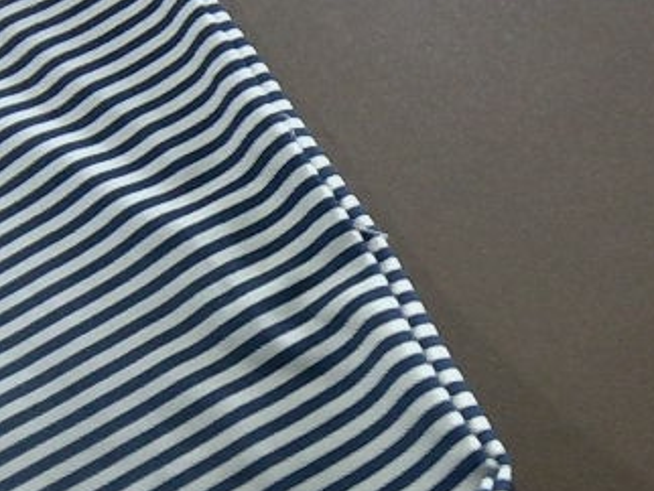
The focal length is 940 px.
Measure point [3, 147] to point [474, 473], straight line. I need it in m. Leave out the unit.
0.146
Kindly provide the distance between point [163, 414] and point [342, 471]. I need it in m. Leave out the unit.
0.045
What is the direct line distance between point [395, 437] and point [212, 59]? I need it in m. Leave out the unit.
0.106
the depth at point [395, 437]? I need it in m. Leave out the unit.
0.201
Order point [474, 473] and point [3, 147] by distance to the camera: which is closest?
point [474, 473]
